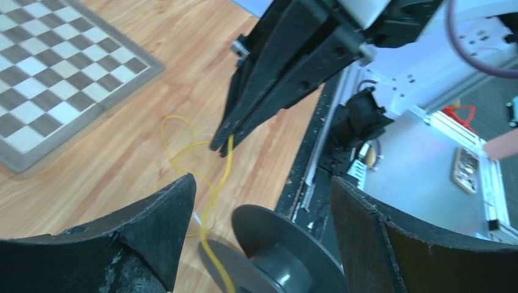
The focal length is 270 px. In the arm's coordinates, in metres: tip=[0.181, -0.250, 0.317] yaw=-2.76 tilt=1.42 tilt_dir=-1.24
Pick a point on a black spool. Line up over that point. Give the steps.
Black spool: at (288, 265)
Spot straight below the gripper: (195, 255)
Gap right in the picture ≈ 0.094 m
Gap up in the picture ≈ -0.024 m
Picture right, in the arm's axes = (cos(yaw), sin(yaw)) = (cos(-2.76), sin(-2.76)) = (-0.928, -0.372)
Picture up, in the arm's axes = (-sin(yaw), cos(yaw)) = (0.372, -0.928)
Move = gap right × picture right + gap up × picture up = 0.094 × (-0.928, -0.372) + (-0.024) × (0.372, -0.928) = (-0.096, -0.013) m
New position = tip + move = (0.181, -0.250) + (-0.096, -0.013) = (0.085, -0.263) m
Length of the move = √((-0.096)² + (-0.013)²) = 0.097 m
Lined up before moving (within 0.02 m)? 0.097 ≥ 0.02, so no
